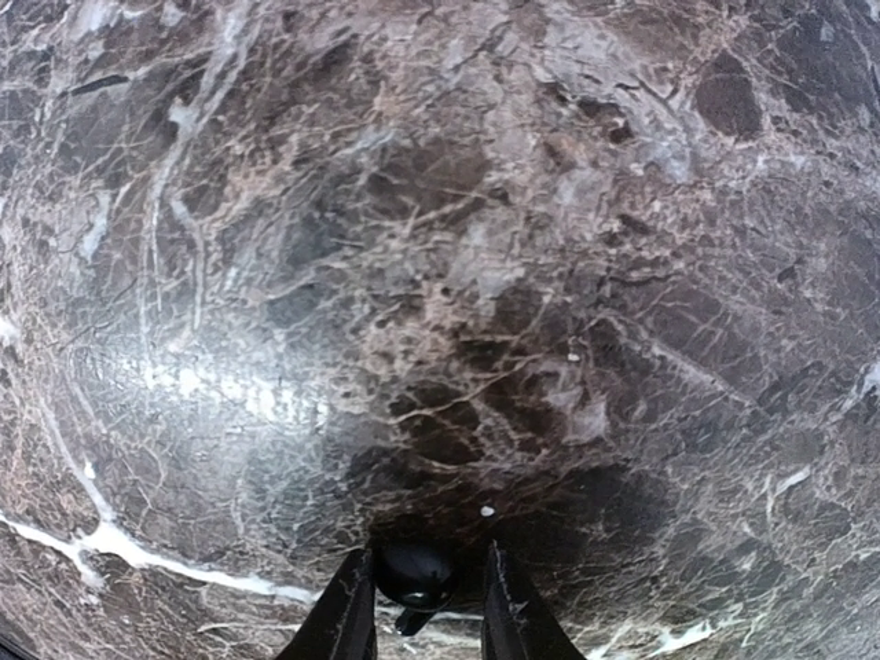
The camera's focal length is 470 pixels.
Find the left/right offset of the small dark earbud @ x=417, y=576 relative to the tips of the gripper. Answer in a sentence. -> In the left-right direction, the small dark earbud @ x=417, y=576 is displaced from the claw by 2 mm left.
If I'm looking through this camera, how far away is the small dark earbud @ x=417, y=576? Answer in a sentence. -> In camera coordinates, the small dark earbud @ x=417, y=576 has a depth of 85 mm.
